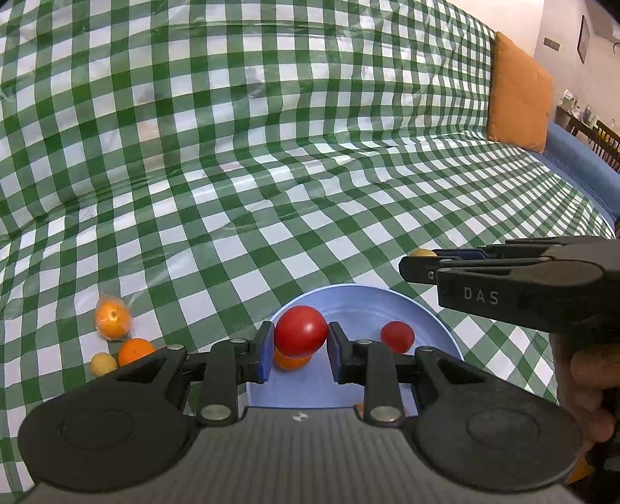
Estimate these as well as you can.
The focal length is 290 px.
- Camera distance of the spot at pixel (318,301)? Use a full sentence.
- The image puts the spot at pixel (318,301) at a depth of 27.6 centimetres.
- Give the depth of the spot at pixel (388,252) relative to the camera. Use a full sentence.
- The camera's distance to the spot at pixel (388,252) comes out to 35.9 centimetres.
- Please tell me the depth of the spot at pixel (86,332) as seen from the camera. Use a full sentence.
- The camera depth at the spot at pixel (86,332) is 23.0 centimetres.
